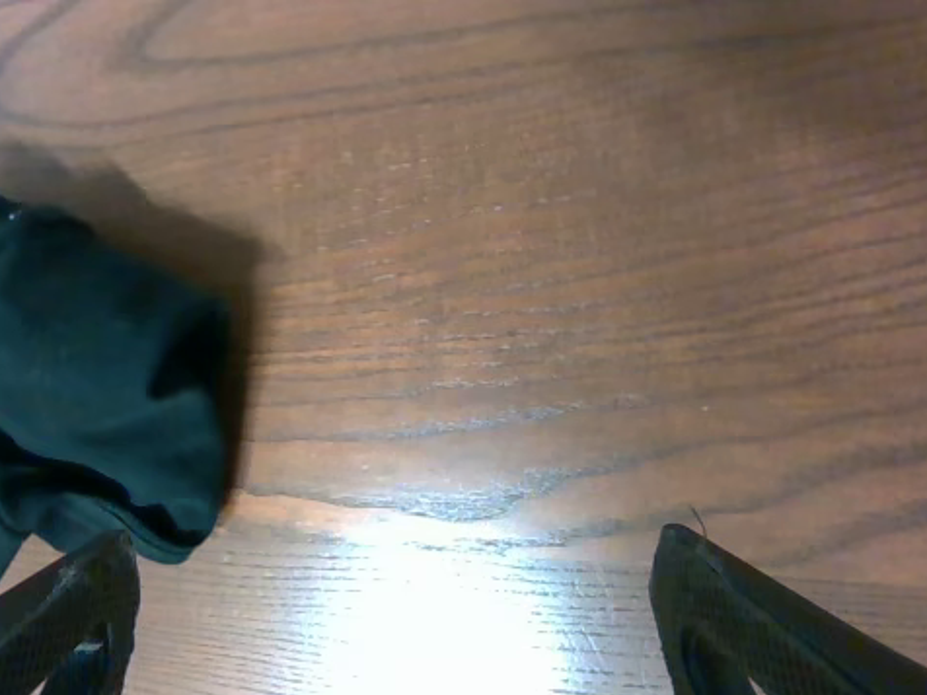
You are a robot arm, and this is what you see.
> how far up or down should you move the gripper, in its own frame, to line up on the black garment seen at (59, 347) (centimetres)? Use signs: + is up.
-3.8
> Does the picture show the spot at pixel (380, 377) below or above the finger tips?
above
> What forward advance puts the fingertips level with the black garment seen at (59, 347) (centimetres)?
16.6
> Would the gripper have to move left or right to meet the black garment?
left
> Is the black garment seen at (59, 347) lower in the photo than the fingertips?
no
